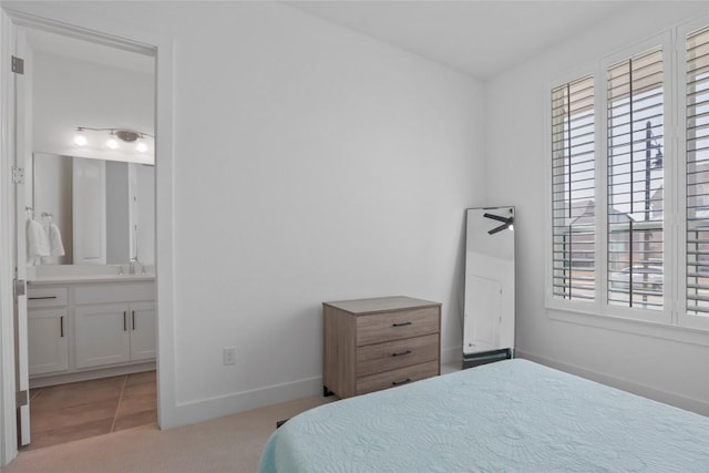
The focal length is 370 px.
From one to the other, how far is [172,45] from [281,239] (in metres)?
1.41

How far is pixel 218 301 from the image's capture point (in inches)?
97.0

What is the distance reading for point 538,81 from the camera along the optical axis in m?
3.36

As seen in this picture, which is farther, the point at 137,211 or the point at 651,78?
the point at 137,211

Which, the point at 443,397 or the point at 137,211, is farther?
the point at 137,211

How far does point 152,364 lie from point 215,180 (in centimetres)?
217

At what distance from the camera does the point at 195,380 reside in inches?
93.9

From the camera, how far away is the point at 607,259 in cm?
281

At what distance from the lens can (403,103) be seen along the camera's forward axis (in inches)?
131

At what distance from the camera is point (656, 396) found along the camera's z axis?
8.41ft

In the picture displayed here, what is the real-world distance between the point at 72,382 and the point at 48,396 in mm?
282

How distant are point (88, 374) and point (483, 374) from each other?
132 inches

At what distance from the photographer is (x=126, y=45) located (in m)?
2.25

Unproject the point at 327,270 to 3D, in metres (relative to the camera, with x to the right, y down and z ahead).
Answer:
(-0.21, 0.27, 2.89)

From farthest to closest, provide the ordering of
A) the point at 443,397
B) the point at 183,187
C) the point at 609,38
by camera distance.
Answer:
the point at 609,38 → the point at 183,187 → the point at 443,397

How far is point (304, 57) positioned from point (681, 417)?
2.90 metres

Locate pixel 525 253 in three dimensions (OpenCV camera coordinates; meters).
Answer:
(1.61, 0.16, 3.48)

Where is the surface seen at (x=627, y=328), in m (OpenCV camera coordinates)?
(2.00, 0.67, 2.71)

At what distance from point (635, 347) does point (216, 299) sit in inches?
117

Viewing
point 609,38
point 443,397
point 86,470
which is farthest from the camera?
point 609,38

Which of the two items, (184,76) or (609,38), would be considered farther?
(609,38)

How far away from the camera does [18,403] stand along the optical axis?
2.05 meters

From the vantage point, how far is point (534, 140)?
3.39 m
